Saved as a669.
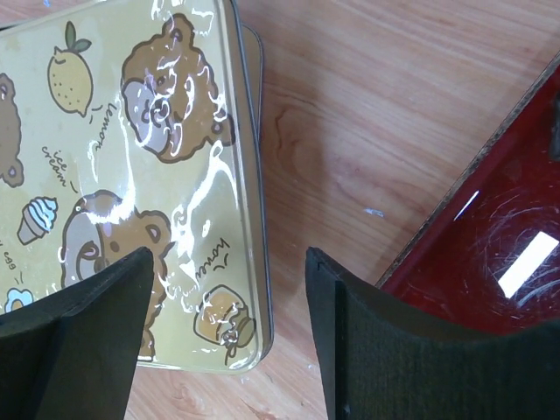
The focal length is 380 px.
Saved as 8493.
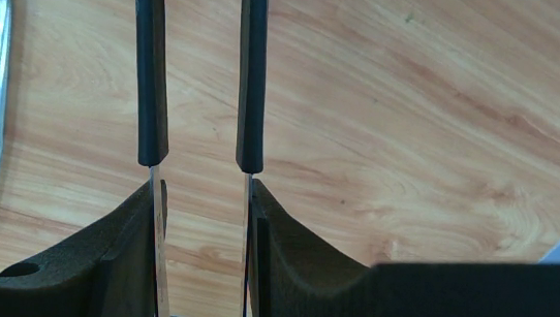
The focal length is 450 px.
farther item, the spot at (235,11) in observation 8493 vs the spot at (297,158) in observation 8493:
The spot at (297,158) in observation 8493.
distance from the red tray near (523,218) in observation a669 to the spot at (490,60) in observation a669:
2.7 inches.
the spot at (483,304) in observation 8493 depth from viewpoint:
1.4 inches.
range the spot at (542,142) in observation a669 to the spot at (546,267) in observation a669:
2.0 inches.
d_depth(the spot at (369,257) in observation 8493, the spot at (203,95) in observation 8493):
4.8 inches.
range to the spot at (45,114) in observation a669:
7.1 inches.
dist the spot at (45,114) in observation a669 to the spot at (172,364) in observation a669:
5.6 inches.
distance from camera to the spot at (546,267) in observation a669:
6.5 inches.
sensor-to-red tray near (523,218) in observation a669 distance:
6.5 inches.
